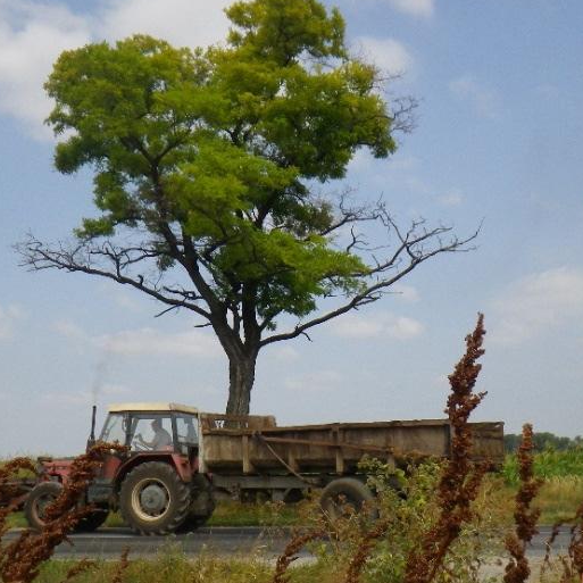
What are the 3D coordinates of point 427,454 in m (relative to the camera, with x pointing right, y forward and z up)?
(1.86, 13.63, -2.22)

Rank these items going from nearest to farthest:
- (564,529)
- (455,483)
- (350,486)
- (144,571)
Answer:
(455,483) < (144,571) < (350,486) < (564,529)

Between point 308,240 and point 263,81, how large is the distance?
4.65 metres

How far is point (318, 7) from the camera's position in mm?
28861

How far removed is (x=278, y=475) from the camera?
15.7 metres

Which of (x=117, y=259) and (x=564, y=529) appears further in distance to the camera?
(x=117, y=259)

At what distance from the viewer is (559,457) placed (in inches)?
1074

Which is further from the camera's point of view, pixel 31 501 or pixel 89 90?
pixel 89 90

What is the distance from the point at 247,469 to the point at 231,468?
0.38 m

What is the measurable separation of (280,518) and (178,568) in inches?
379

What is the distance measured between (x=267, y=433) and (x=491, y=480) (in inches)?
265

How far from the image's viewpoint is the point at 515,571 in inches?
108

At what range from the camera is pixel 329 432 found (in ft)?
49.5

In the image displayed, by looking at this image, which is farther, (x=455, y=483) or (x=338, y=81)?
(x=338, y=81)

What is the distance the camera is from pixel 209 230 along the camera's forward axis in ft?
84.9

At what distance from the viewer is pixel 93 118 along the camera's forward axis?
2757 centimetres

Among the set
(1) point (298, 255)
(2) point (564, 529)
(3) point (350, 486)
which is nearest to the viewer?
(3) point (350, 486)

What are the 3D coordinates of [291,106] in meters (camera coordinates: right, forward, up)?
(0.00, 27.42, 5.04)

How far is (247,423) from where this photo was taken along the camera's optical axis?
1719 centimetres

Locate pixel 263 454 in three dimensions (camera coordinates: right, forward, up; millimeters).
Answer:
(-446, 15601, -2554)

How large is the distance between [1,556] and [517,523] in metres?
1.59

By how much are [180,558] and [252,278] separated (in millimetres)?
18952

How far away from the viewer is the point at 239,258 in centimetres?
2646
